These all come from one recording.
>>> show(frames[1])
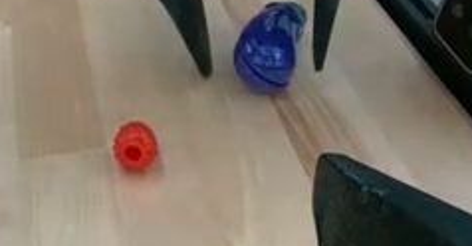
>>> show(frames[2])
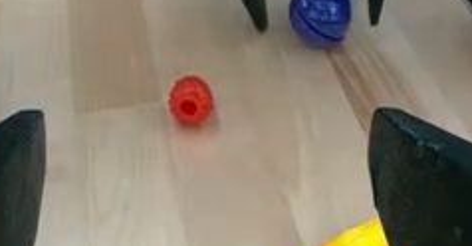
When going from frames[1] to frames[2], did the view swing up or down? Down.
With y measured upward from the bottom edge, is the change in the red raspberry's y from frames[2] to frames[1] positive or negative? Negative.
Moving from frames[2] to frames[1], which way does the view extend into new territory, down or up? Up.
